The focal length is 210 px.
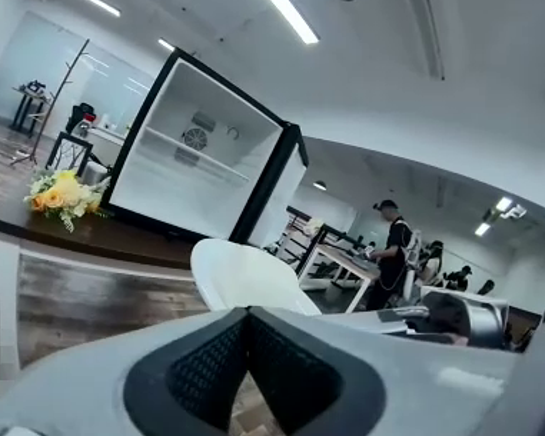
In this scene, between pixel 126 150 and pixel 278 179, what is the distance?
44.8 centimetres

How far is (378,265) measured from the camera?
2.854 meters

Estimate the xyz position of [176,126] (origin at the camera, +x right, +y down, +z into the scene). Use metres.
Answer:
(-0.334, -0.322, 0.673)

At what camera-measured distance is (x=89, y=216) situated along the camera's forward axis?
435 mm

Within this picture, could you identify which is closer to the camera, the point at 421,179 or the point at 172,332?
the point at 172,332

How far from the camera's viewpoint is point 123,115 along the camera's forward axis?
364.3cm

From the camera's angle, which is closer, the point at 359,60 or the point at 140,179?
the point at 140,179

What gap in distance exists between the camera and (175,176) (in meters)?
0.734

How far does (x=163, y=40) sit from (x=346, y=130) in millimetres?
4060

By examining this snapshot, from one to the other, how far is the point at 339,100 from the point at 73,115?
4.876 metres

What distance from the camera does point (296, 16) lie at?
67.66 inches

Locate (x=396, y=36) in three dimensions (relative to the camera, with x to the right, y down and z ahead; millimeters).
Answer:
(1596, -2196, 1978)

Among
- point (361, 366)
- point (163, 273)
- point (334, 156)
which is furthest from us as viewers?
point (334, 156)

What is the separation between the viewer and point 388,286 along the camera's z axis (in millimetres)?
2606

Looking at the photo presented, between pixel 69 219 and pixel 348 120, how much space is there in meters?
3.263

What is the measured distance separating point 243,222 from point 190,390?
0.636 m

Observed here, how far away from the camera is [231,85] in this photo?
0.532m

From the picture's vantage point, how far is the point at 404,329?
0.127m

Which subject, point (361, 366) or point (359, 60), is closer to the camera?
point (361, 366)

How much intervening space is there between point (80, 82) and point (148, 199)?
4.931m

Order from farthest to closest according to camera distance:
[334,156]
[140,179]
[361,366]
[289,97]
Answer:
[334,156] → [289,97] → [140,179] → [361,366]

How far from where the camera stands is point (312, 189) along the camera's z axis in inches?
192.39

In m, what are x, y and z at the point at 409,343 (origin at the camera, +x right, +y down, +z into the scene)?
(0.052, 0.047, 0.069)
